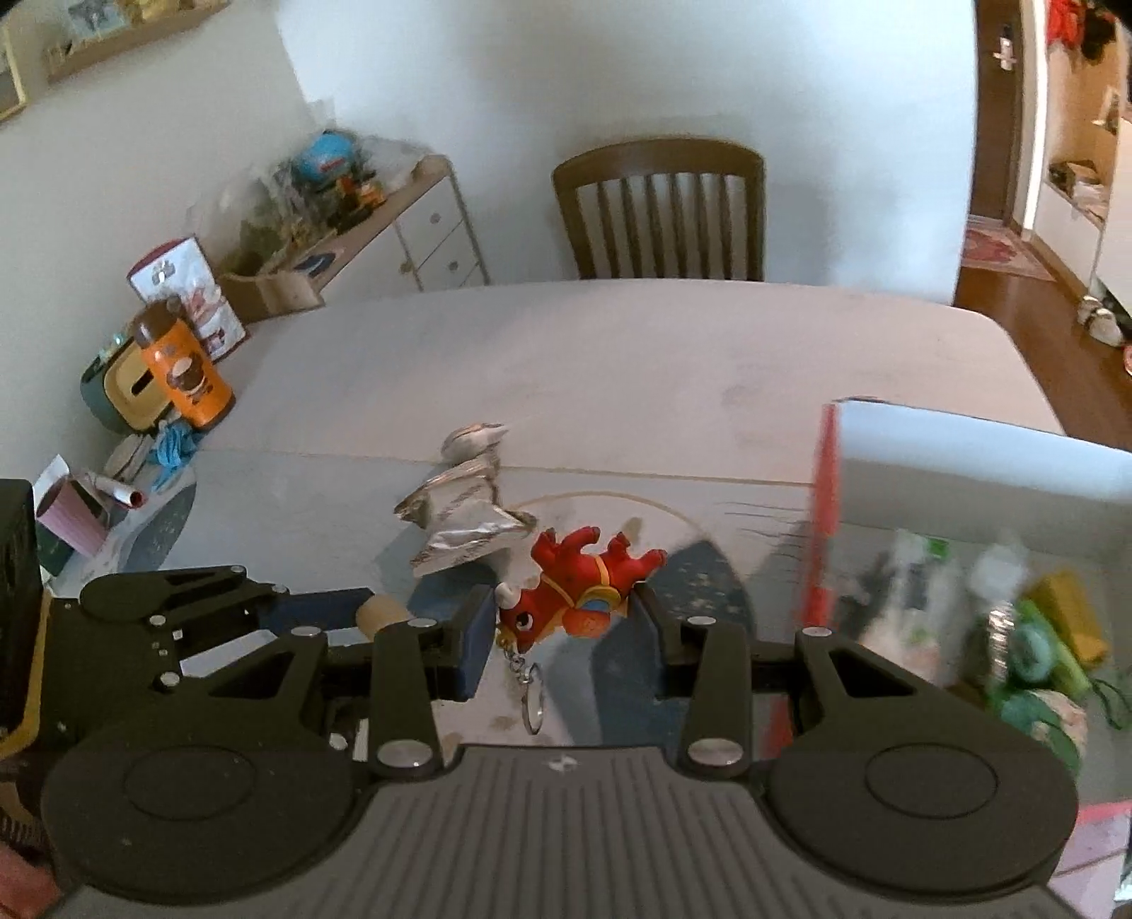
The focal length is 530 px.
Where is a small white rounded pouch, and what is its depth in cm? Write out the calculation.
Position in the image: (472, 440)
Opposite edges: (441, 452), (508, 428)
Size in the image = √((508 − 441)² + (452 − 428)²) = 71 px
Real size ≈ 5.9 cm
Depth = focal length × real size ÷ size in the image = 530 × 5.9 ÷ 71 = 44.0 cm
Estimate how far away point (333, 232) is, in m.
0.955
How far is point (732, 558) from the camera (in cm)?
33.9
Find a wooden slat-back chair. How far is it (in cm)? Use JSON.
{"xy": [662, 213], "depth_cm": 105.4}
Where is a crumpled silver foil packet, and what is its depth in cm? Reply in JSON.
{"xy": [460, 524], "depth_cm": 35.7}
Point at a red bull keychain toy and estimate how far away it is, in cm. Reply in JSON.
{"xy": [584, 584], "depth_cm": 13.6}
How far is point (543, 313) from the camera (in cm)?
58.8
